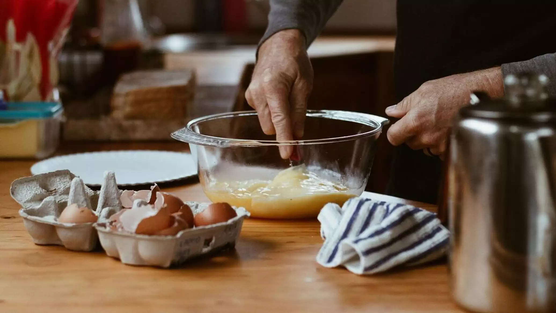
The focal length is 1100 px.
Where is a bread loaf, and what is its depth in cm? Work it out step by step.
Location: (153, 95)
Edge pixels: (110, 102), (194, 88)
Apparent size = √((194 - 110)² + (102 - 88)²) = 85 px
Real size ≈ 15.9 cm
Depth = focal length × real size / apparent size = 1100 × 15.9 / 85 = 205.8 cm
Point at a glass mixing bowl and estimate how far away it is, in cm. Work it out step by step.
Location: (275, 177)
Edge pixels: (197, 162), (372, 160)
Apparent size = √((372 - 197)² + (162 - 160)²) = 175 px
Real size ≈ 21.8 cm
Depth = focal length × real size / apparent size = 1100 × 21.8 / 175 = 137.0 cm
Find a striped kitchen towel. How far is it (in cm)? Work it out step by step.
Location: (379, 235)
Edge pixels: (321, 234), (449, 237)
Apparent size = √((449 - 321)² + (237 - 234)²) = 128 px
Real size ≈ 13.3 cm
Depth = focal length × real size / apparent size = 1100 × 13.3 / 128 = 114.3 cm
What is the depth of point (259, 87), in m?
1.493
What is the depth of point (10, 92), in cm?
188.4
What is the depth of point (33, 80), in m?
1.915
